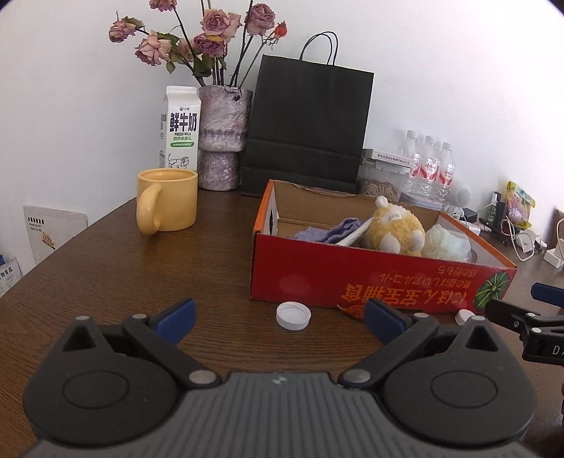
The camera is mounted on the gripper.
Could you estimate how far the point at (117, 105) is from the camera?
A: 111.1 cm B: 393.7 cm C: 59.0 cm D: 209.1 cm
C

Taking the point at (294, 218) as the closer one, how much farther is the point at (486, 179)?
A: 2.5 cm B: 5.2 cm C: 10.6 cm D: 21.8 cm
D

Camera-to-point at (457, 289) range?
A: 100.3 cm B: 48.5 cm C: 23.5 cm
C

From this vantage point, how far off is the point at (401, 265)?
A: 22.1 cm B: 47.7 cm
A

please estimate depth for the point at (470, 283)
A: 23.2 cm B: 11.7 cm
A

